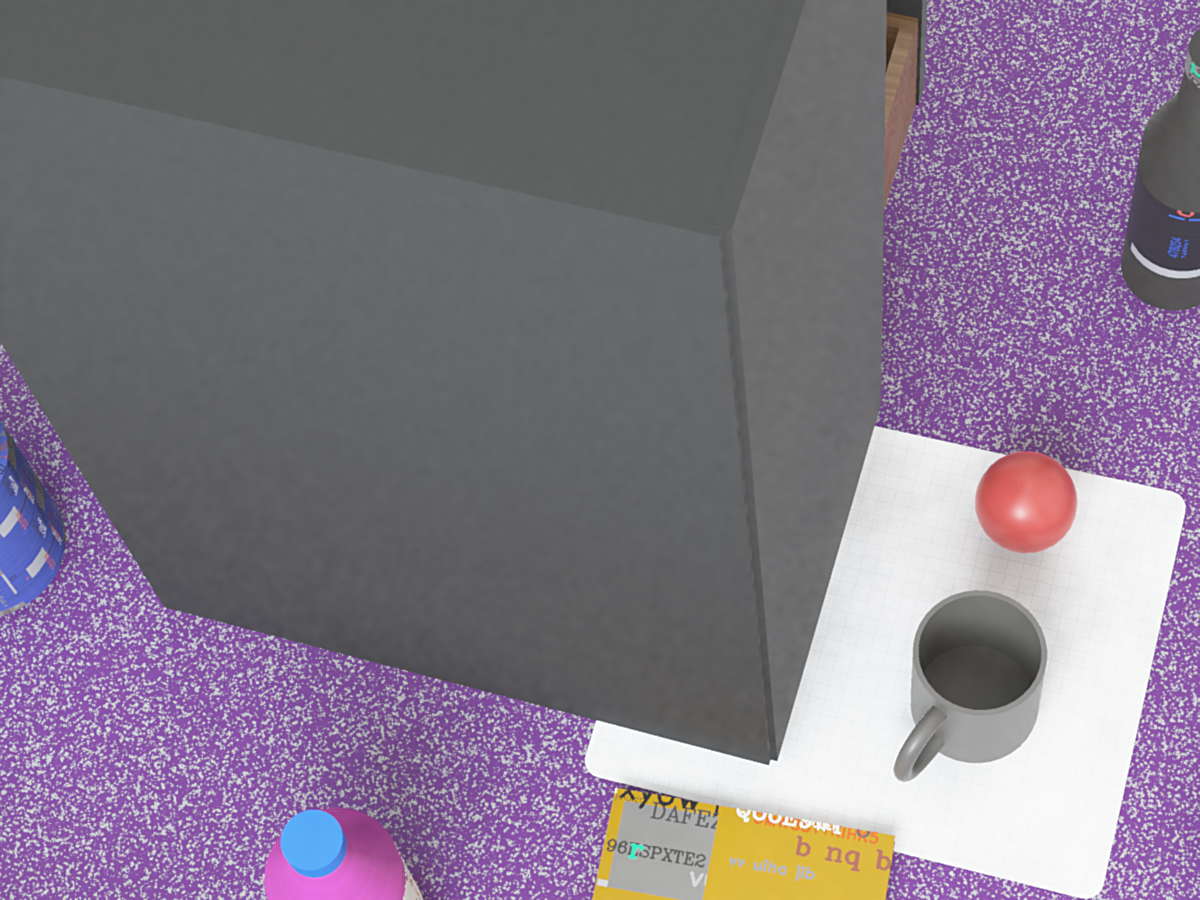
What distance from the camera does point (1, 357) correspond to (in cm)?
167.1

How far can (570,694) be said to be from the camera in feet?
4.965

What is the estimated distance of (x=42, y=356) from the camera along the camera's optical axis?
1.291m

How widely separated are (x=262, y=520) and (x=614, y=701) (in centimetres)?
22.6

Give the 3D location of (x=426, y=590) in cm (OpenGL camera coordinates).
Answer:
(-8.9, -7.2, -142.8)

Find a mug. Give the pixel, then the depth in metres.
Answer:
(973, 673), 1.530 metres

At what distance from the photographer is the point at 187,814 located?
154.0cm

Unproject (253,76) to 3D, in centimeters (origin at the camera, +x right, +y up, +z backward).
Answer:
(-12.9, 13.9, -103.2)

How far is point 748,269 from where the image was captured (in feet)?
3.418

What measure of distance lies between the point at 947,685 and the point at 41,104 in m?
0.676

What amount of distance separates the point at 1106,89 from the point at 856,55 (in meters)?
0.541

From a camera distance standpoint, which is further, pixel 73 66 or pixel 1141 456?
pixel 1141 456

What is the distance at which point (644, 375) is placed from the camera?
3.644 feet

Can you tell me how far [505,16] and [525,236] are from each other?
82mm

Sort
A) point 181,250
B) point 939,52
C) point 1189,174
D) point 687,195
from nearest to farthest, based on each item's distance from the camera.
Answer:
point 687,195
point 181,250
point 1189,174
point 939,52

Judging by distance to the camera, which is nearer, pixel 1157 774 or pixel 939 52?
pixel 1157 774

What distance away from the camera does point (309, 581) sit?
4.829 ft

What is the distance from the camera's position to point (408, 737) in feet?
5.077
